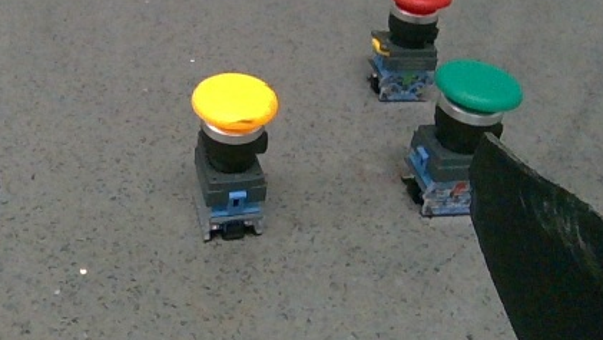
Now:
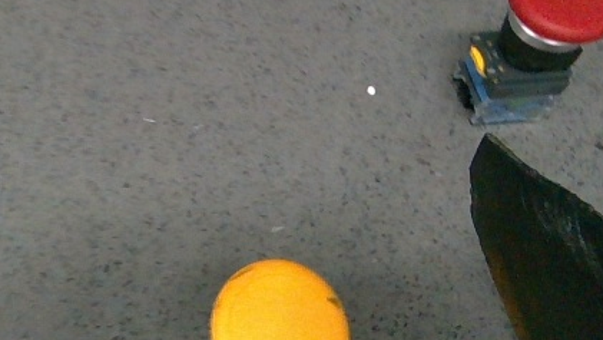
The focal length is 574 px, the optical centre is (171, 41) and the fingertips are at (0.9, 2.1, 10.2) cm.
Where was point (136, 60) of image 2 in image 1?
[138, 61]
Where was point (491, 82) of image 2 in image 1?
[385, 55]
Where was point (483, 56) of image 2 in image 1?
[379, 40]
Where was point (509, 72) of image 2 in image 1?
[396, 49]
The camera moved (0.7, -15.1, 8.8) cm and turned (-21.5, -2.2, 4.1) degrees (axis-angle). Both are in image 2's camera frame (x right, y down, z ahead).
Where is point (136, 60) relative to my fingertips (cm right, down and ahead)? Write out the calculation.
In image 1: (138, 61)
Lens distortion: small
With the camera's turn undone = (138, 61) rotated by (21.5, 2.2, -4.1) degrees = (153, -160)
Shift in y = -160 − 60 = -220 px
Pixels from centre = -160 − 41 = -201 px
Depth = (focal length × move down − pixels from centre × move ahead) ÷ shift = (574 × (-15.1) − (-201) × 8.8) ÷ (-220) = (-8667.4 − (-1768.8)) ÷ (-220) = -6898.6 ÷ (-220) = 31.4 cm
Right of the camera = (x − centre x) × depth ÷ focal length = (136 − 171) × 31.4 ÷ 574 = -1.9 cm
Down from the camera = (y − centre y) × depth ÷ focal length = (60 − 41) × 31.4 ÷ 574 = 1.0 cm
Offset = (right, down, depth) − fingertips = (-1.9, 1.0, 31.4) − (0.9, 2.1, 10.2) = (-2.8, -1.1, 21.2) cm
Between the fingers? no
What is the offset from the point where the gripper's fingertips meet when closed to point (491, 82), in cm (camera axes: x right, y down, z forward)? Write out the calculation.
In image 1: (385, 55)
Lens distortion: small
With the camera's turn undone = (385, 55) rotated by (21.5, 2.2, -4.1) degrees = (419, -189)
Shift in y = -189 − 82 = -271 px
Pixels from centre = -189 − 41 = -230 px
Depth = (focal length × move down − pixels from centre × move ahead) ÷ shift = (574 × (-15.1) − (-230) × 8.8) ÷ (-271) = (-8667.4 − (-2024)) ÷ (-271) = -6643.4 ÷ (-271) = 24.5 cm
Right of the camera ≈ 13.8 cm
Down from the camera ≈ 1.8 cm
Offset = (right, down, depth) − fingertips = (13.8, 1.8, 24.5) − (0.9, 2.1, 10.2) = (12.9, -0.3, 14.3) cm
Between the fingers? no
